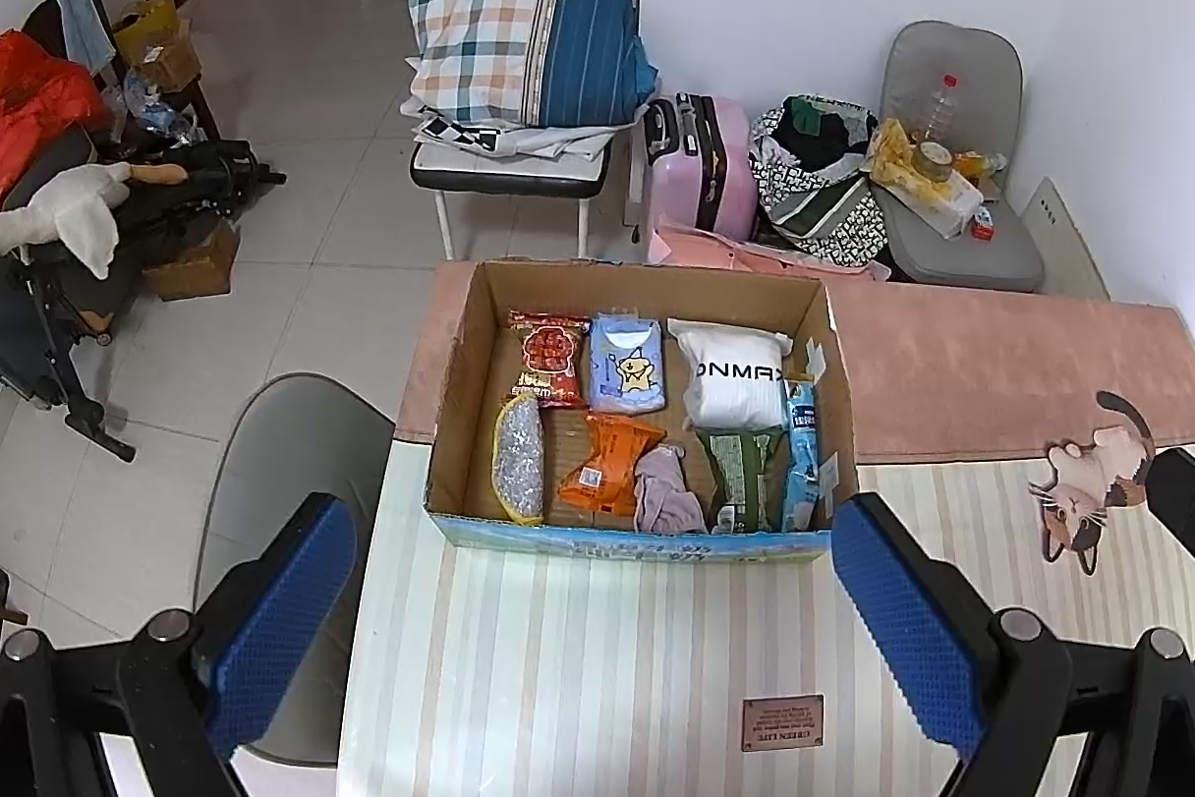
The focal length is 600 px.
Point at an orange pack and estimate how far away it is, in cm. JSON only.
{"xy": [608, 463], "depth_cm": 50.9}
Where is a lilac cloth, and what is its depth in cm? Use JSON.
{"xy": [665, 487], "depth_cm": 49.1}
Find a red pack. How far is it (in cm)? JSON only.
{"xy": [551, 352], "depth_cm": 58.3}
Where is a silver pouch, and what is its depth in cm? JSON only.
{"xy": [519, 459], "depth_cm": 50.7}
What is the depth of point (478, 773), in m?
0.39
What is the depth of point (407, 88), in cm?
218.2
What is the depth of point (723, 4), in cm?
113.3
